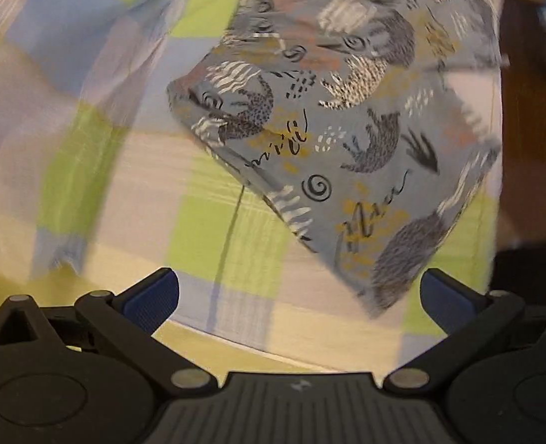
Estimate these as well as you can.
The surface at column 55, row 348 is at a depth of 7 cm.
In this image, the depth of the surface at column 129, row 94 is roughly 49 cm.
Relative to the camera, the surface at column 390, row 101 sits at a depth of 41 cm.
